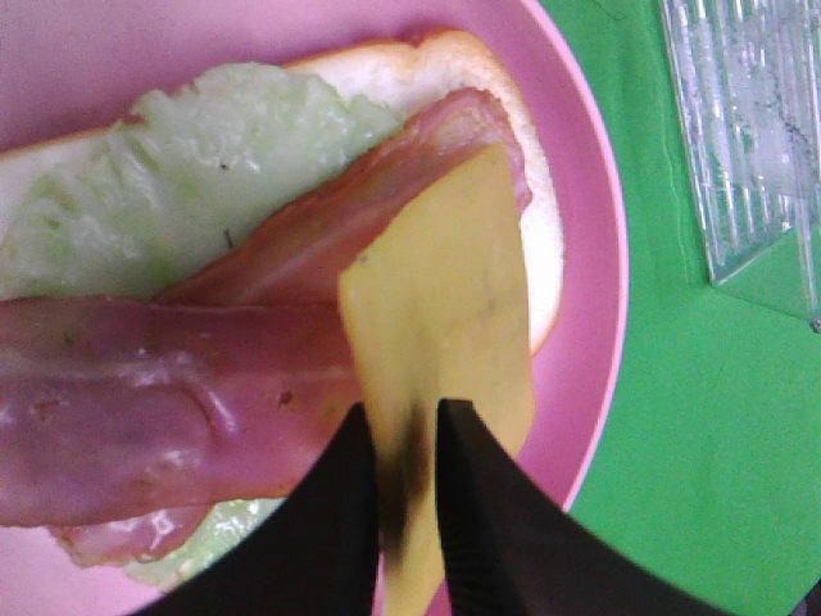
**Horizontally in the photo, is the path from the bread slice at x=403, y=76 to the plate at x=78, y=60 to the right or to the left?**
Left

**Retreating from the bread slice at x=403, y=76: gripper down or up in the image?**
Down

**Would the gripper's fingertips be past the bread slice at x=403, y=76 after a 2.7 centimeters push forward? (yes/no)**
No

